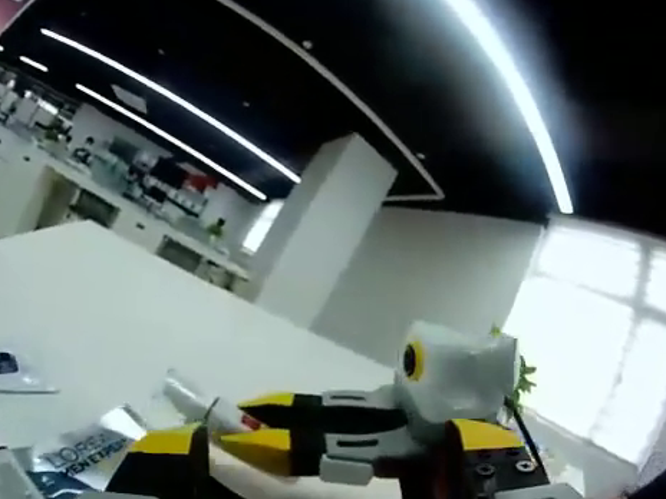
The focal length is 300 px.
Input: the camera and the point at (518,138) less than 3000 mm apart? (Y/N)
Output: Y
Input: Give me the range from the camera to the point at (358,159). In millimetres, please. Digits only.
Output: 3155
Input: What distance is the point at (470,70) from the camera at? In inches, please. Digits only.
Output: 72.7
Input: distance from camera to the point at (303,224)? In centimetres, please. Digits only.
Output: 295.7
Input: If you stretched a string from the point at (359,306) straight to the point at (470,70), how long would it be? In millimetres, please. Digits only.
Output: 2989
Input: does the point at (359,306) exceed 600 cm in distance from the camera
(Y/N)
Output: N
